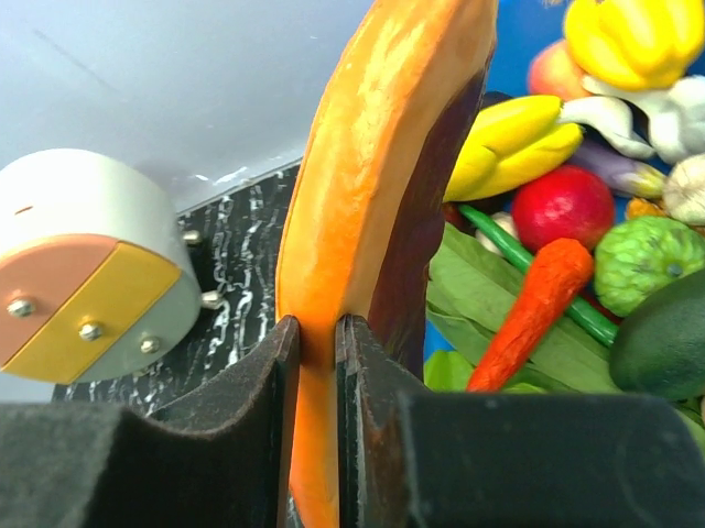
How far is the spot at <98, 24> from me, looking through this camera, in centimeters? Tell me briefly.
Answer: Its depth is about 49.2 centimetres.
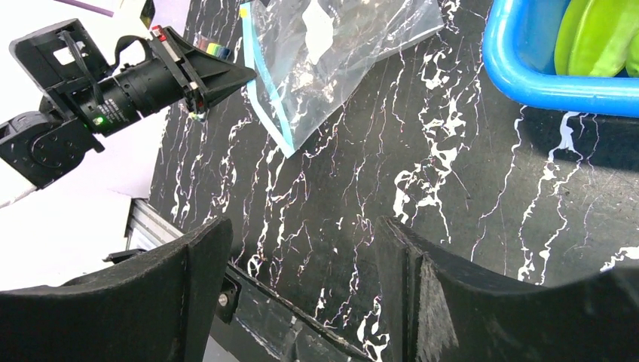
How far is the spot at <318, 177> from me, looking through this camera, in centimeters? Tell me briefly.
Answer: Its depth is about 43.7 centimetres.
